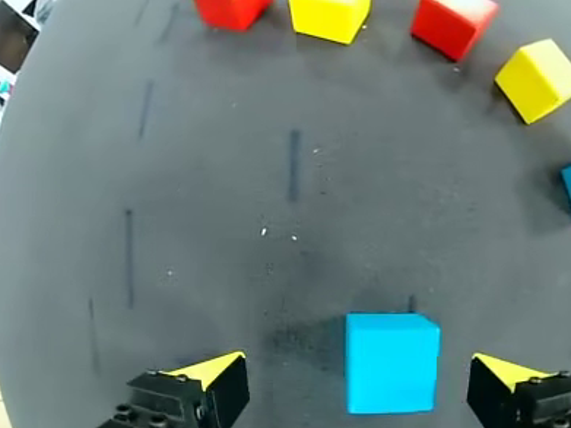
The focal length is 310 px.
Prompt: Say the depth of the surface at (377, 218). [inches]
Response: Approximately 5 inches.

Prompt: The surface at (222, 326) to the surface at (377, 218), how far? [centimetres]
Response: Approximately 8 centimetres.

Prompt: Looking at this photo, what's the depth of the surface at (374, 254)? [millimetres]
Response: Approximately 120 millimetres.

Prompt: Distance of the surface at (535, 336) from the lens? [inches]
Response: Approximately 4 inches.

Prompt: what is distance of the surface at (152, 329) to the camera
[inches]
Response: Approximately 5 inches.

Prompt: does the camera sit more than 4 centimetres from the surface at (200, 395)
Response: Yes.

